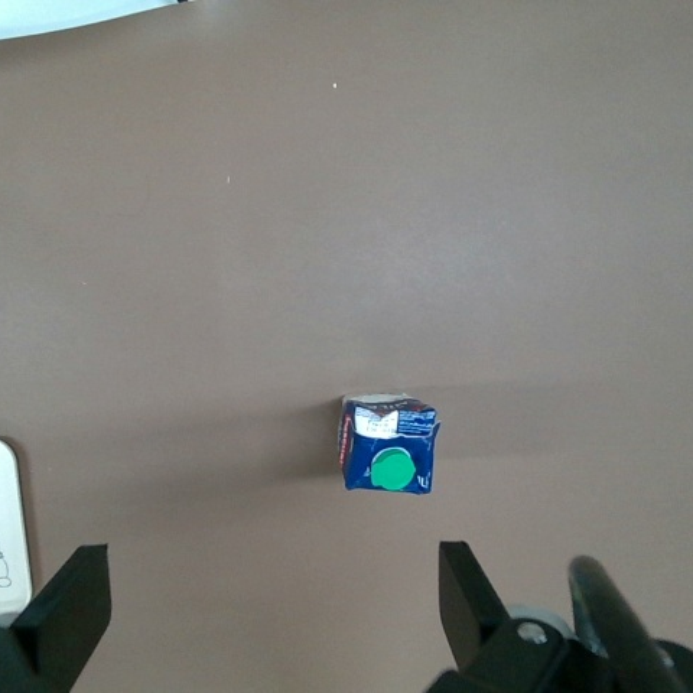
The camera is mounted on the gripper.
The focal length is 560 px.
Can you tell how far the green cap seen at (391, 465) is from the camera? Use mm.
429 millimetres
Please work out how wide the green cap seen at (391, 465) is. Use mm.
33 millimetres
